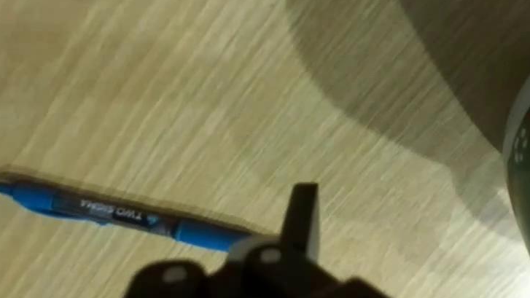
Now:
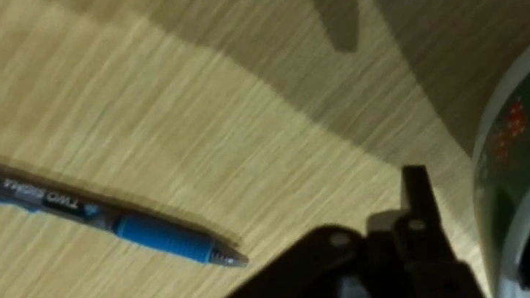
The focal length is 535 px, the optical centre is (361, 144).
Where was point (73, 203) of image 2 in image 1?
[137, 215]
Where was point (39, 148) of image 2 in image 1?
[106, 172]
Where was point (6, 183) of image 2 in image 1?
[82, 203]
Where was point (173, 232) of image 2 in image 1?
[220, 233]
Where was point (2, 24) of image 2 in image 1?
[74, 75]
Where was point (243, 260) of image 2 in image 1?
hidden
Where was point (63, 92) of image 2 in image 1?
[125, 126]
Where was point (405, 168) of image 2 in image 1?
moved
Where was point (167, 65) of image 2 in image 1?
[209, 99]
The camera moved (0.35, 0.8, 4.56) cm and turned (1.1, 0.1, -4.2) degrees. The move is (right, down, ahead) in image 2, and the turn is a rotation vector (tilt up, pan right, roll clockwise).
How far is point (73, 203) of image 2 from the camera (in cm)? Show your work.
Match in image 1: (137, 215)
Lens distortion: small
Corrected for the turn = (137, 215) rotated by (-1.1, -0.1, 4.2) degrees = (130, 209)
Disparity in x = 130 − 73 = 57 px
Pixels from centre = 130 − 361 = -231 px
Depth = (focal length × move right − pixels from centre × move ahead) ÷ disparity = (535 × 0.35 − (-231) × 4.56) ÷ 57 = (187.25 − (-1053.36)) ÷ 57 = 1240.61 ÷ 57 = 21.8 cm
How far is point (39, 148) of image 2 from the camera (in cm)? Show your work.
Match in image 1: (106, 172)
Lens distortion: small
Corrected for the turn = (106, 172) rotated by (-1.1, -0.1, 4.2) degrees = (103, 164)
Disparity in x = 103 − 39 = 64 px
Pixels from centre = 103 − 361 = -258 px
Depth = (focal length × move right − pixels from centre × move ahead) ÷ disparity = (535 × 0.35 − (-258) × 4.56) ÷ 64 = (187.25 − (-1176.48)) ÷ 64 = 1363.73 ÷ 64 = 21.3 cm
